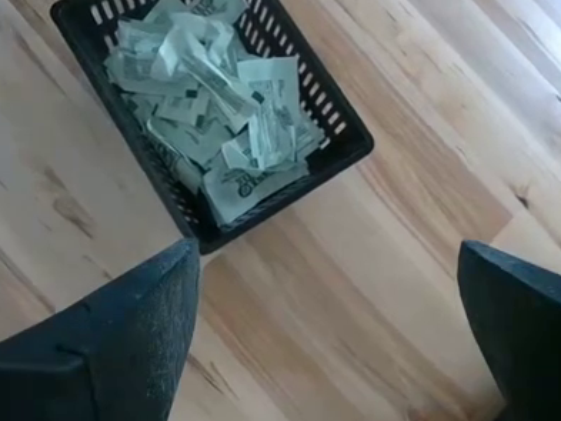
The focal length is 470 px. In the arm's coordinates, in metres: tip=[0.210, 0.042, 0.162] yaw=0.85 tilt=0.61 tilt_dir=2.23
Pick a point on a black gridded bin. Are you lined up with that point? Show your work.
Black gridded bin: pixel (86, 13)
Spot straight below the gripper: (271, 277)
Error right in the image ≈ -0.108 m
Error up in the image ≈ 0.137 m
Image right, in the arm's axes = (cos(yaw), sin(yaw)) = (cos(0.85), sin(0.85)) = (0.660, 0.751)
Image up, in the arm's axes = (-sin(yaw), cos(yaw)) = (-0.751, 0.660)
Move = error right × image right + error up × image up = -0.108 × (0.660, 0.751) + 0.137 × (-0.751, 0.660) = (-0.174, 0.009) m
Target = tip + move = (0.210, 0.042) + (-0.174, 0.009) = (0.036, 0.051) m
Length of the move = √((-0.174)² + 0.009²) = 0.174 m
Lined up (within 0.02 m)? 0.174 ≥ 0.02, so no
